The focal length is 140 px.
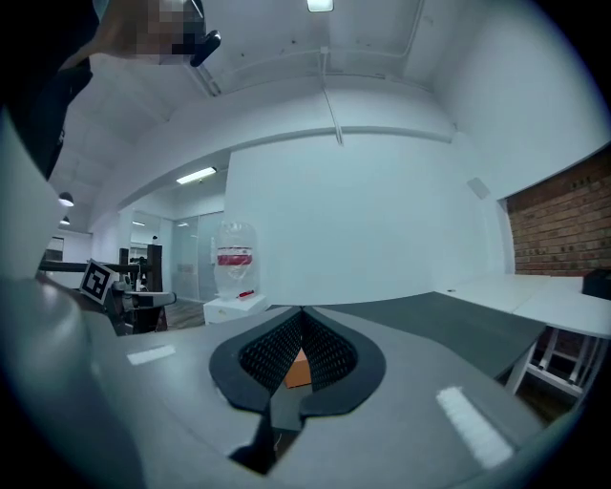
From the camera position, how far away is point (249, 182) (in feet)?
3.447

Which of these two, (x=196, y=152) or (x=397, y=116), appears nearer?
(x=397, y=116)

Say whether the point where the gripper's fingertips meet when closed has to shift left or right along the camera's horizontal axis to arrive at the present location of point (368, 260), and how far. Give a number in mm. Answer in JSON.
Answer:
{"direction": "right", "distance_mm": 400}

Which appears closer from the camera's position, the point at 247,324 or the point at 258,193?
the point at 247,324

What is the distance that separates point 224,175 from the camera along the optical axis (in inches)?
114.45

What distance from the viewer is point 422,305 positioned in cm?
61.9

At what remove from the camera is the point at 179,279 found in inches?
118.25

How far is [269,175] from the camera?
1.032m

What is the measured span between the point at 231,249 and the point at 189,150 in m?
1.470

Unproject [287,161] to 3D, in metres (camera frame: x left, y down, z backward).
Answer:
(0.145, -0.595, -1.023)

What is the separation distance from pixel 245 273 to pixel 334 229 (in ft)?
1.950

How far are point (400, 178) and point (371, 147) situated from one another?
319 millimetres

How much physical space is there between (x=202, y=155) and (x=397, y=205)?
177.4 cm

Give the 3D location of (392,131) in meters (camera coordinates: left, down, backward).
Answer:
(-0.702, -0.889, -0.917)

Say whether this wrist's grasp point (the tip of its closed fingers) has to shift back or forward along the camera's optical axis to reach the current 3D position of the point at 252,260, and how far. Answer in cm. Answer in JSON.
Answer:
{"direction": "forward", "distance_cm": 67.2}

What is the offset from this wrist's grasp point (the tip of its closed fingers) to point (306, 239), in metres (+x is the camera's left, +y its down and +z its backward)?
(-0.007, -0.059, -0.838)

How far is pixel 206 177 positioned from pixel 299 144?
122.54 inches

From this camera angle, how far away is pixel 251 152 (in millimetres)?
1086

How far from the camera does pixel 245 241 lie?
758 mm

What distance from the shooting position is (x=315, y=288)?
0.906 m

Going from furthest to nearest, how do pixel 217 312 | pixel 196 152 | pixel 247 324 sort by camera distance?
pixel 196 152 > pixel 217 312 > pixel 247 324

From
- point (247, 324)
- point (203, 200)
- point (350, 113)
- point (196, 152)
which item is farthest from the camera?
point (203, 200)

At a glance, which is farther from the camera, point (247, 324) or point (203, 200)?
point (203, 200)

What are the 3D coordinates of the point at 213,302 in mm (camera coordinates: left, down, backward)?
(507, 338, -674)

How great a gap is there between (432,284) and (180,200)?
5.077 meters

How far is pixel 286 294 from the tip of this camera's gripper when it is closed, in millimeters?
886

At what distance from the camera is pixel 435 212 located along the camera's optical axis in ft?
2.720
